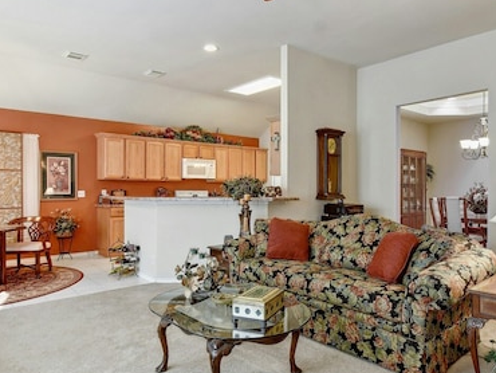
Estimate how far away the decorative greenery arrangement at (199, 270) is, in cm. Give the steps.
Edges: (193, 247), (193, 293)
Real size ≈ 31.6 cm
Size in the image = 293 − 247 = 46 px
Focal length ≈ 380 px
Depth = focal length × real size / size in the image = 380 × 31.6 / 46 = 261.0 cm
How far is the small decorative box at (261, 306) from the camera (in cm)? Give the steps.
Edges: (231, 305), (283, 305)
Real size ≈ 29.9 cm
Size in the image = 283 − 231 = 52 px
Depth = focal length × real size / size in the image = 380 × 29.9 / 52 = 218.5 cm
